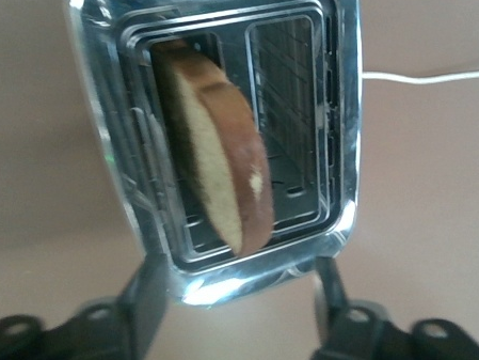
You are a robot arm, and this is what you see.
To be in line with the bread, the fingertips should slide 1.4 cm left.
